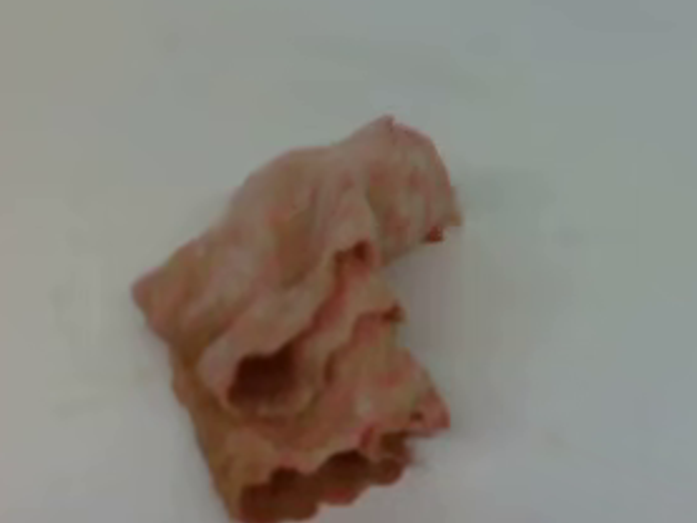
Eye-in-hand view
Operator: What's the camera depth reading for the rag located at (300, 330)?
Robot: 345 millimeters.
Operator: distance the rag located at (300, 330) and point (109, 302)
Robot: 90 millimeters.
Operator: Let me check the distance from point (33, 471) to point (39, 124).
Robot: 158 millimeters.
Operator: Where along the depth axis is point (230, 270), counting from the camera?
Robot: 379 millimeters.
